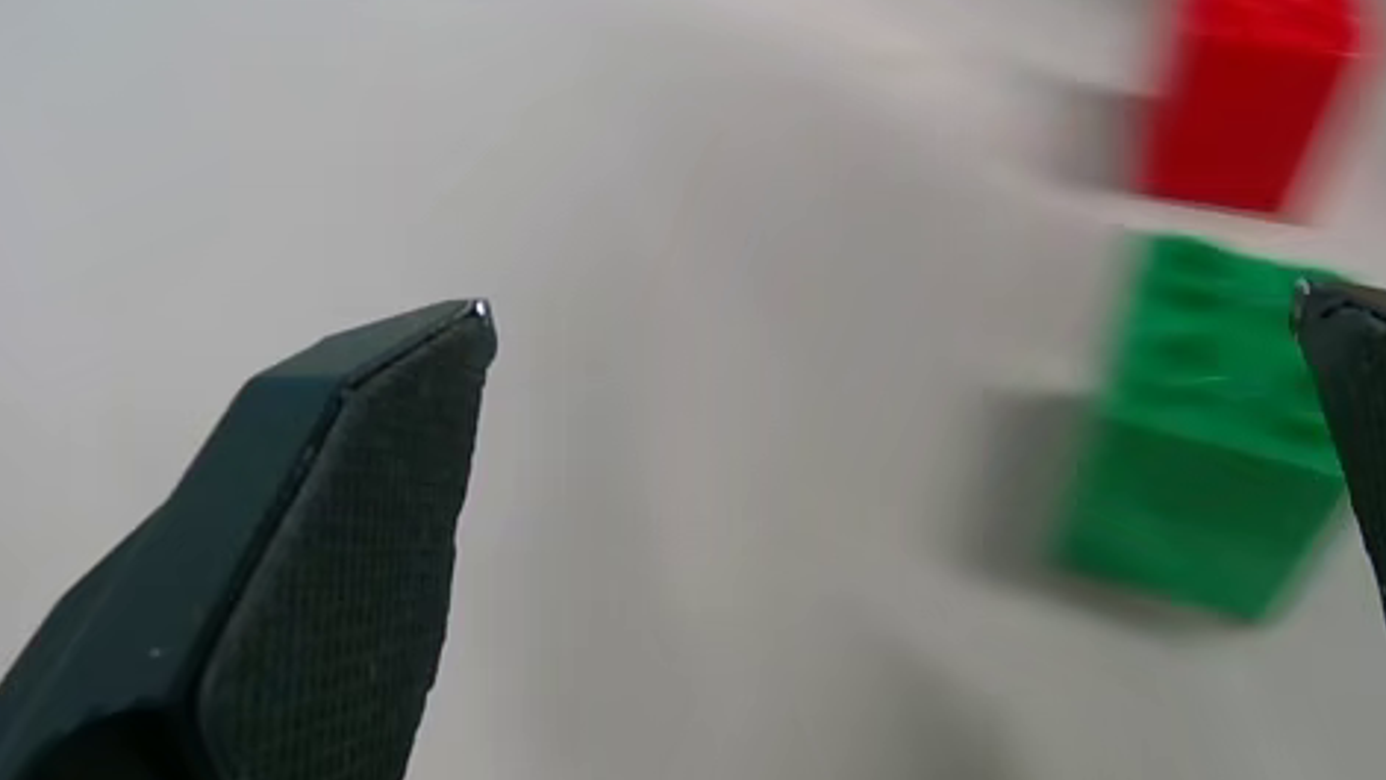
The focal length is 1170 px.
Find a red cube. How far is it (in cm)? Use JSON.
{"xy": [1269, 36], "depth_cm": 18.5}
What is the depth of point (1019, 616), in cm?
14.3
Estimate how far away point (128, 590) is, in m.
0.061
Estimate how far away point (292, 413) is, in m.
0.072
